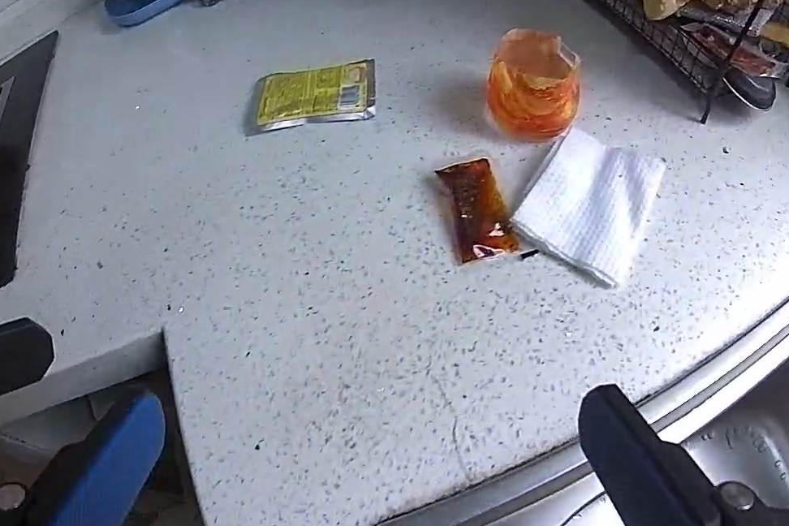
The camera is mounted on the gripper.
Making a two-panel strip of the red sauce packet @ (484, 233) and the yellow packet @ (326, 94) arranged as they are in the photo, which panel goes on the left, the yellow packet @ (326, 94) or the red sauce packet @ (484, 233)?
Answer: the yellow packet
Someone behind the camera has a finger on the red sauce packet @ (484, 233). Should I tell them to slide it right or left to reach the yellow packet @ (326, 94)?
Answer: left
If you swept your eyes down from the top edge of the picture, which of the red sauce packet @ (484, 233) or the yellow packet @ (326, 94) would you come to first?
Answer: the yellow packet
